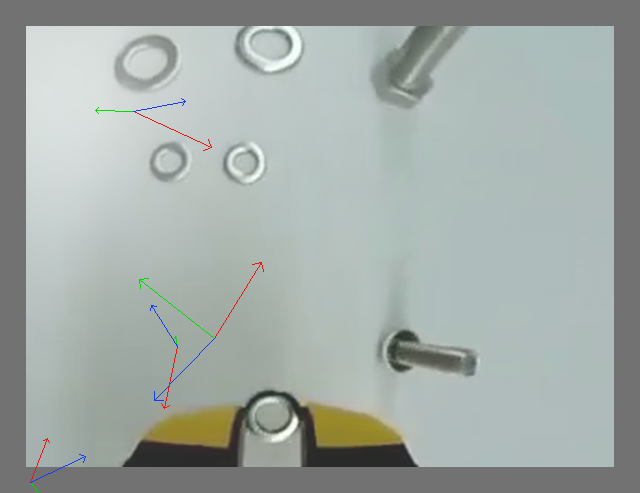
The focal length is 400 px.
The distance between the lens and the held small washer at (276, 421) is 0.12 m.
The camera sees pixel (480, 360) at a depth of 0.19 m.
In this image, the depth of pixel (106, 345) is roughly 0.15 m.
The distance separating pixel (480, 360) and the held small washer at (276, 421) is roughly 0.12 m.
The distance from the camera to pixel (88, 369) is 0.15 m.
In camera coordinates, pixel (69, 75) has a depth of 0.16 m.
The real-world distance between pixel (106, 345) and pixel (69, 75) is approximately 0.14 m.
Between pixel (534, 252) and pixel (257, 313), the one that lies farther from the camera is pixel (534, 252).
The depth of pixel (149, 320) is 0.16 m.
